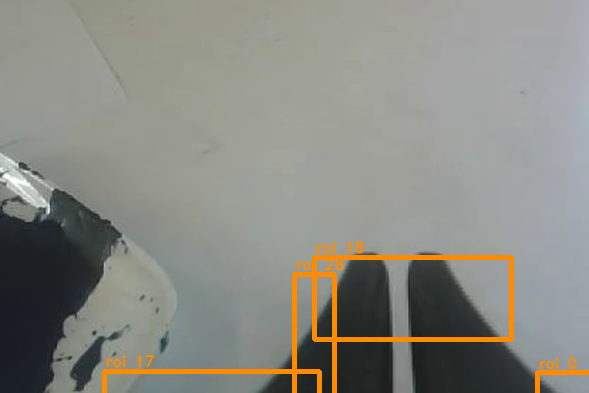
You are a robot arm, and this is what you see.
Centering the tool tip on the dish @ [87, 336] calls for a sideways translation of 12.7 centimeters left.
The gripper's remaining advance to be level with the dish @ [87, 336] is 15.2 centimeters.
